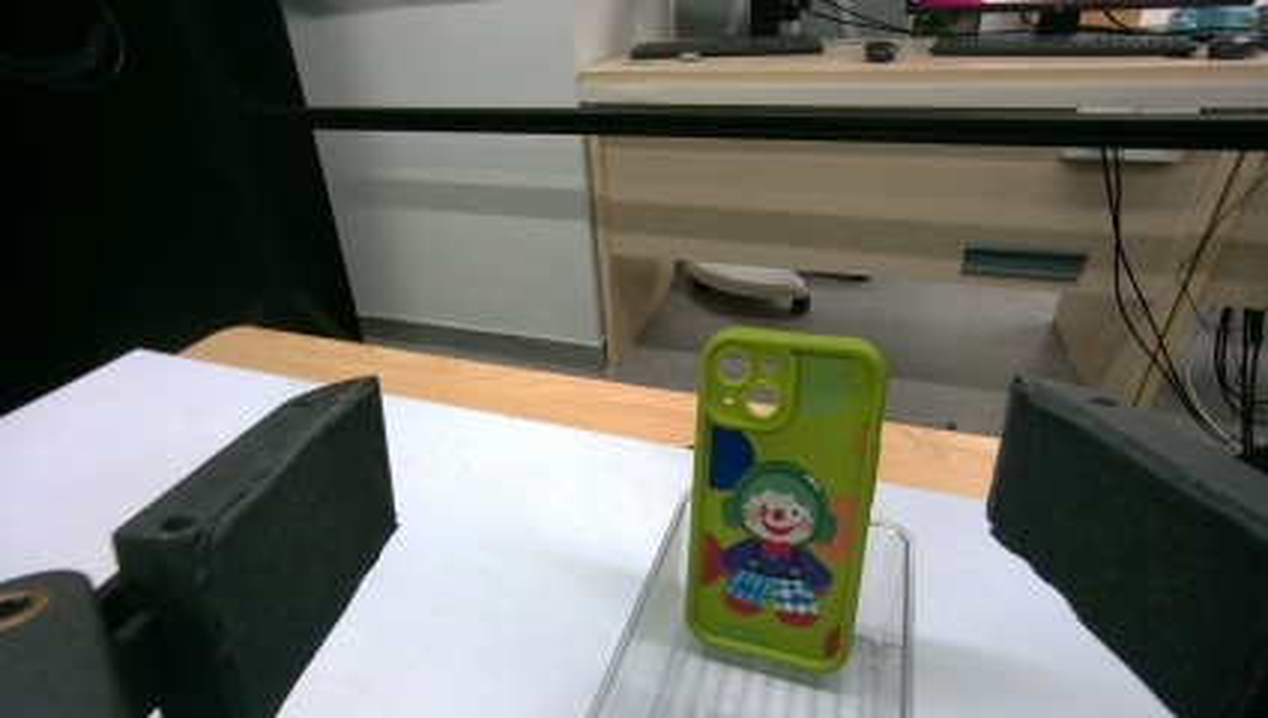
Operator: Does the case at pixel column 779, row 563 fit in 5.6 cm of space side to side?
Robot: No
Operator: How far back from the lens is the case at pixel column 779, row 563 (cm)? Roughly is fine.
Robot: Close to 28 cm.
